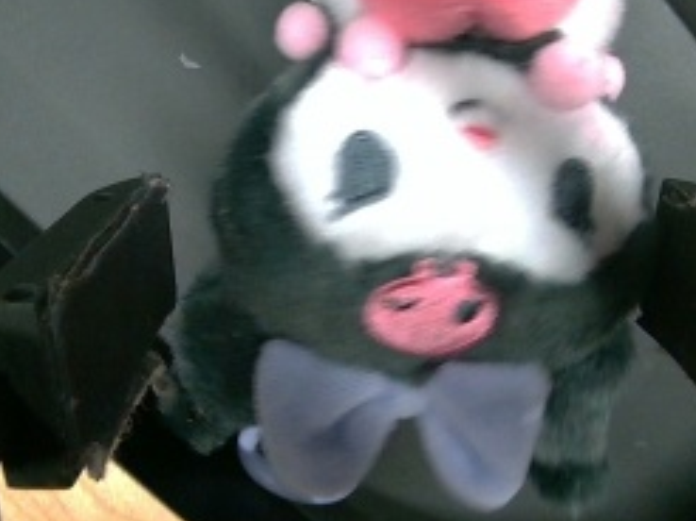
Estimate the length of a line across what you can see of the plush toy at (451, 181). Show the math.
Physical size ~ 5.6 cm
Edges: (235, 138), (643, 220)
Apparent size = sqrt((643 - 235)**2 + (220 - 138)**2) = 416 px
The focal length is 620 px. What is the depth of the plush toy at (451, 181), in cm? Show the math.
Depth = focal length * physical size / apparent size = 620 * 5.6 / 416 = 8.3 cm
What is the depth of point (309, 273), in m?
0.079
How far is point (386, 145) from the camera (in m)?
0.077
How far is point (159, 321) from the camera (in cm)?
9.3
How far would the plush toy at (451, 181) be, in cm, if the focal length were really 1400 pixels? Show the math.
Depth = focal length * physical size / apparent size = 1400 * 5.6 / 416 = 18.8 cm
